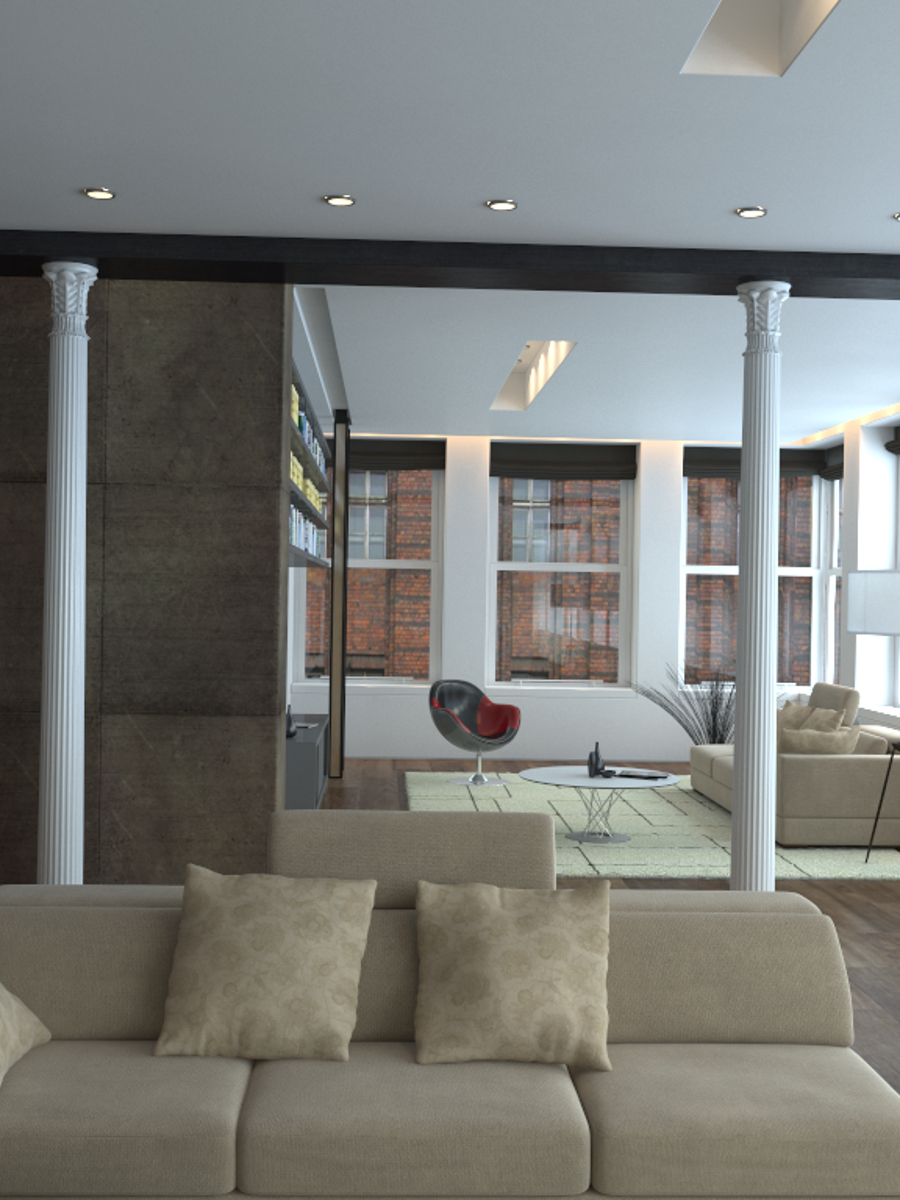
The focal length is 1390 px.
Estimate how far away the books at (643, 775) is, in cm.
879.5
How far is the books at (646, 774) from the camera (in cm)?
881.7
